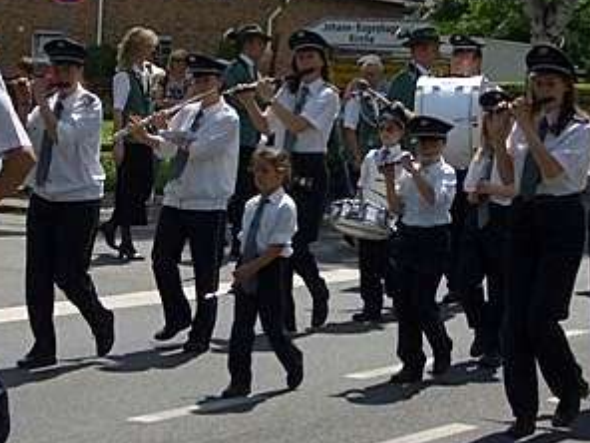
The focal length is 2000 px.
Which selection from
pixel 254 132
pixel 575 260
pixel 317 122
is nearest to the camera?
pixel 575 260

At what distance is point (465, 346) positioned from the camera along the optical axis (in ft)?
43.1

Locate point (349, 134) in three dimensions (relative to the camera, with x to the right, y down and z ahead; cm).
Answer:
(43, -67, 1556)

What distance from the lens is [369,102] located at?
51.4ft

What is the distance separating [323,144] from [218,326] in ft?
4.75

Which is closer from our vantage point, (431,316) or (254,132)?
(431,316)

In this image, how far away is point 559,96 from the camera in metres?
9.95

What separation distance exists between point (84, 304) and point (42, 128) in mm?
1074

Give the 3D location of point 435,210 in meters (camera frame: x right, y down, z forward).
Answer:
(0.81, -0.06, 11.61)

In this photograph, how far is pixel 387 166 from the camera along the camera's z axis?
1184 centimetres

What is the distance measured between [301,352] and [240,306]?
1.65m

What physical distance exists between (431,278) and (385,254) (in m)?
2.40

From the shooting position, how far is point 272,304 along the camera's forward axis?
11054 mm

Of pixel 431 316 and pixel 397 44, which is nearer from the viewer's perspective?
pixel 431 316

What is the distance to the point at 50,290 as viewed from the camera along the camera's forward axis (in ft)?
38.5

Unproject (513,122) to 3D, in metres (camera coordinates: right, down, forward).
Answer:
(1.14, -0.52, 10.52)

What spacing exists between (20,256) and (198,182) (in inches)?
206

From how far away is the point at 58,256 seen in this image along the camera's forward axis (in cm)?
1176

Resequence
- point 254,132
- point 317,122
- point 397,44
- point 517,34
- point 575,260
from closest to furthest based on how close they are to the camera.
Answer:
1. point 575,260
2. point 317,122
3. point 254,132
4. point 397,44
5. point 517,34

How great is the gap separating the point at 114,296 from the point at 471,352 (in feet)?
11.6

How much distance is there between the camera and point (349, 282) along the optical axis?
16.5m

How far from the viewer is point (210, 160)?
12.5 m
